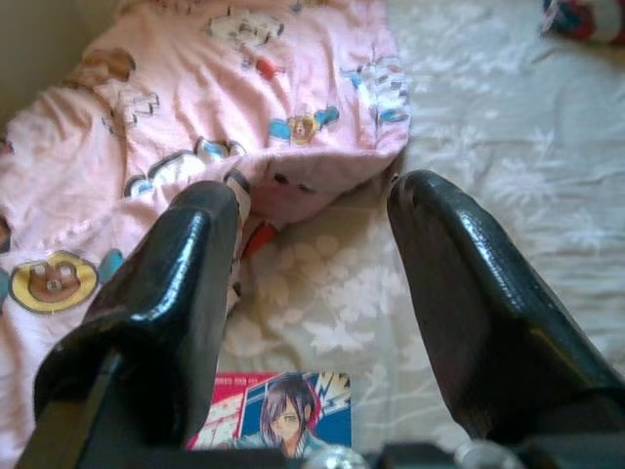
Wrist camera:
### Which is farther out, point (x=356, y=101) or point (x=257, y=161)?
point (x=356, y=101)

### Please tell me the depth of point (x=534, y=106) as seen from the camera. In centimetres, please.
62.7 cm

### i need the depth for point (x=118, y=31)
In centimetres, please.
89.3 cm

